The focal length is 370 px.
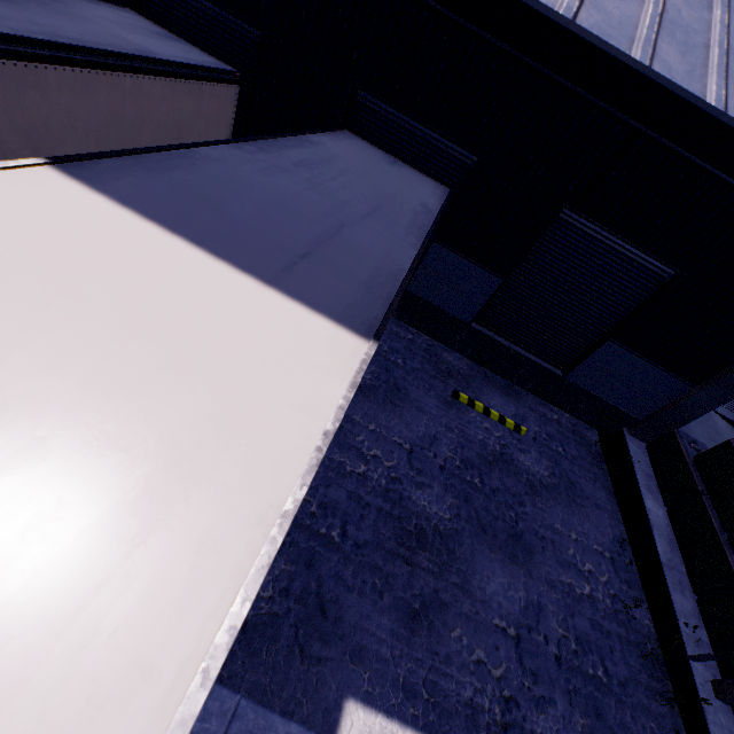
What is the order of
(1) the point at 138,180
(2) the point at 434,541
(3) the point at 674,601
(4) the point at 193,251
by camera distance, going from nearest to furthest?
(4) the point at 193,251
(1) the point at 138,180
(2) the point at 434,541
(3) the point at 674,601

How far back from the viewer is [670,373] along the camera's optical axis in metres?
9.08

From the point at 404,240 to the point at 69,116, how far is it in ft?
15.8

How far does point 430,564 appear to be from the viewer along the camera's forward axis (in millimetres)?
6199

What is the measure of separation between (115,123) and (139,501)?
6.66 m

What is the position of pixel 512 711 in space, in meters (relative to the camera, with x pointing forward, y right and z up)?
(5.18, 2.05, -4.86)

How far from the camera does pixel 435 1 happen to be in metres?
1.97

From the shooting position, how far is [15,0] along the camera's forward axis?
16.2 feet

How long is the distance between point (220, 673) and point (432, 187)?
845 centimetres

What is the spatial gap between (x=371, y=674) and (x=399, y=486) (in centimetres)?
288

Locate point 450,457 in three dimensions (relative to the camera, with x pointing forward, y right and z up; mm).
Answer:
(8117, 1839, -1991)

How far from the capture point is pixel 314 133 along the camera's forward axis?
21.5 feet

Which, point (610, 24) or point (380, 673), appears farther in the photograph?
point (380, 673)

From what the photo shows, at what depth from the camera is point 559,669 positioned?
586 centimetres

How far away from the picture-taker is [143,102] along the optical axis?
19.2ft

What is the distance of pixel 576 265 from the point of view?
8453 mm

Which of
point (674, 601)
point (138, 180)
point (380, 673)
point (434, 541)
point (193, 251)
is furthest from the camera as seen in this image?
point (674, 601)

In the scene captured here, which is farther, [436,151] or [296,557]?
[436,151]

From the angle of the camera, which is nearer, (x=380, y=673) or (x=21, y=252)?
(x=21, y=252)

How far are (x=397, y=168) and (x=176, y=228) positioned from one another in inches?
233

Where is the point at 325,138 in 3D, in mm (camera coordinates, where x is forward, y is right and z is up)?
(6629, -756, 4133)

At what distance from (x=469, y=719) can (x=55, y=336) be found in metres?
6.47

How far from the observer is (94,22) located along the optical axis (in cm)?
579
